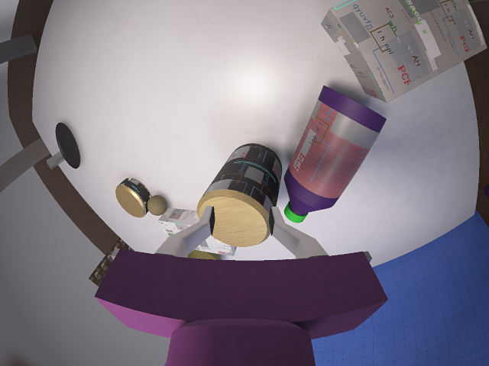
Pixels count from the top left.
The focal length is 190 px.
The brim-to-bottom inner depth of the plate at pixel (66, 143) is 1.0 centimeters.
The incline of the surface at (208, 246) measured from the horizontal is 0 deg.
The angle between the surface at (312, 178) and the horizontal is 25 deg.
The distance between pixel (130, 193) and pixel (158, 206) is 6.5 centimeters.
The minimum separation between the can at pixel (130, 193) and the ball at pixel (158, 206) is 0.6 centimeters.
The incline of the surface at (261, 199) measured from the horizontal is 89 deg.
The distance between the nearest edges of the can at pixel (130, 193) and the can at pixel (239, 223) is 18.9 centimeters.
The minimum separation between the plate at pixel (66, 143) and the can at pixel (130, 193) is 16.3 centimeters.
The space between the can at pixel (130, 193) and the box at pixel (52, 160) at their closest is 29.0 centimeters.
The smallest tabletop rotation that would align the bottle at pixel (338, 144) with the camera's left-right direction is 75 deg.
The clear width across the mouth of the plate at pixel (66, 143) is 13.7 centimeters.
